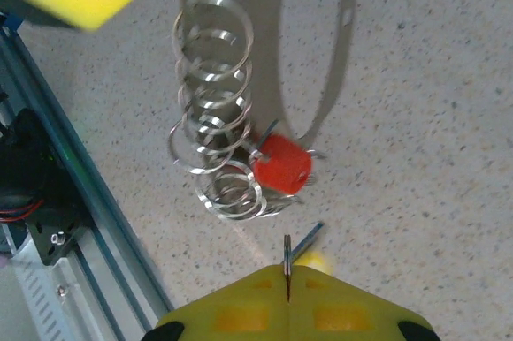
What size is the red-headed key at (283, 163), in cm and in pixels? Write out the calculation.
Actual size ≈ 2.2 cm
Edges: (271, 189), (295, 142)
Apparent size = √((295 - 271)² + (189 - 142)²) = 53 px
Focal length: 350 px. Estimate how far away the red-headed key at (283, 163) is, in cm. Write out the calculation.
Distance = focal length × actual size / apparent size = 350 × 2.2 / 53 = 14.5 cm
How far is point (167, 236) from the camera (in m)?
0.301
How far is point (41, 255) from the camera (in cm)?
35.2
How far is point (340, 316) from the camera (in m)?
0.072
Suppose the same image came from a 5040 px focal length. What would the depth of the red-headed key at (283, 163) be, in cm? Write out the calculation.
Distance = focal length × actual size / apparent size = 5040 × 2.2 / 53 = 209.2 cm
